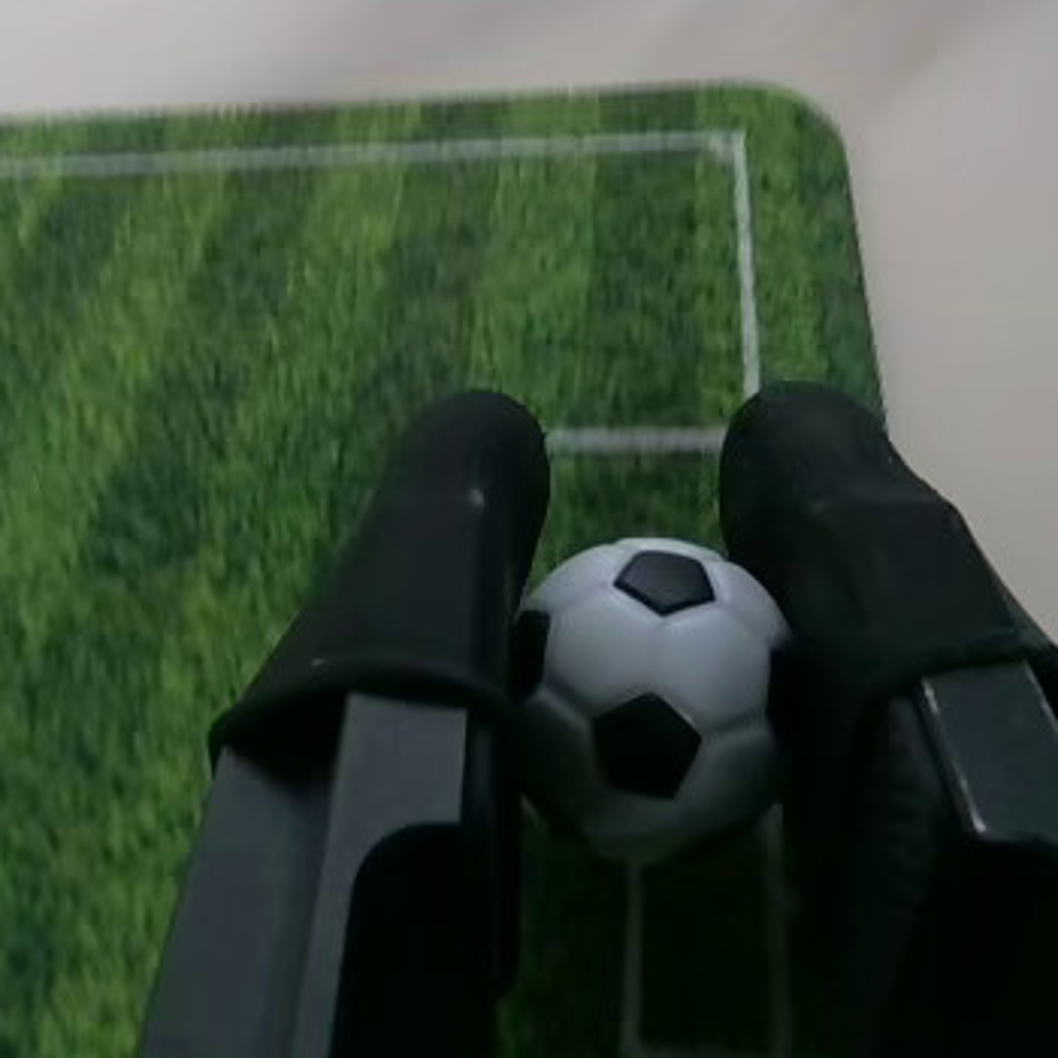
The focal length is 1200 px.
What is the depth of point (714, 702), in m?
0.07
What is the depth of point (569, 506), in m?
0.12
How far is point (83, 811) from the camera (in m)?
0.10
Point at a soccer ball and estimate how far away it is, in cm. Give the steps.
Position in the image: (648, 636)
Edge pixels: (651, 539), (651, 860)
Size in the image = 860 - 539 = 321 px
True size: about 2.1 cm
Distance = focal length * true size / size in the image = 1200 * 2.1 / 321 = 7.9 cm
